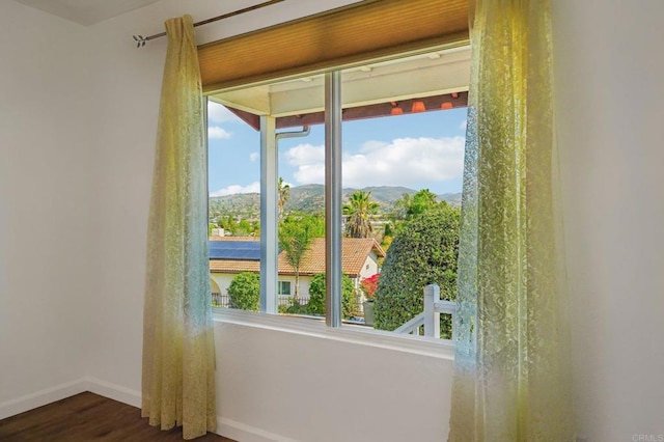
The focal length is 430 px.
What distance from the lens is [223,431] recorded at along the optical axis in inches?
98.3

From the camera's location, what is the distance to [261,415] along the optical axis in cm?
238

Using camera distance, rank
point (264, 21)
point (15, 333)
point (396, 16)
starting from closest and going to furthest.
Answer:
point (396, 16) < point (264, 21) < point (15, 333)

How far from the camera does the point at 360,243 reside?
2.21 m

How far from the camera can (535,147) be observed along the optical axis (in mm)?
1584

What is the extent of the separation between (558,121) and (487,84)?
0.32 m

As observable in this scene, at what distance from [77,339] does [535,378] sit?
9.99 feet

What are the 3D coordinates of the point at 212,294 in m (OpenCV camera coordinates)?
(-0.75, 0.46, 2.69)

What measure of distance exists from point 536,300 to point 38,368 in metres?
3.12

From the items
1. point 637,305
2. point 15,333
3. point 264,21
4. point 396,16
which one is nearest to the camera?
point 637,305

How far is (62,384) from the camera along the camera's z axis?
305 cm

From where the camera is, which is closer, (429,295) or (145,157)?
(429,295)

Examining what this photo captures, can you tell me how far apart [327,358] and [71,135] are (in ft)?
8.03

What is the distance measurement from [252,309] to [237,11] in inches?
65.9

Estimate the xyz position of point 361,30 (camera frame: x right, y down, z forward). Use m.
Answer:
(0.14, -0.90, 2.04)

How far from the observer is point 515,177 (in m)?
1.61

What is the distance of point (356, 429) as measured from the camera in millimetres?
2074

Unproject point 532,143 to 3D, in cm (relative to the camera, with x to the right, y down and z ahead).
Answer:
(74, -28, 159)

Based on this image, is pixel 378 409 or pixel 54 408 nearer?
pixel 378 409

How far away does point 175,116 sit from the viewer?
247 cm

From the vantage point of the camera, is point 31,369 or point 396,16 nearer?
point 396,16

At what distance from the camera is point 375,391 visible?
79.9 inches

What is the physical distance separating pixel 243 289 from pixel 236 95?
118 centimetres
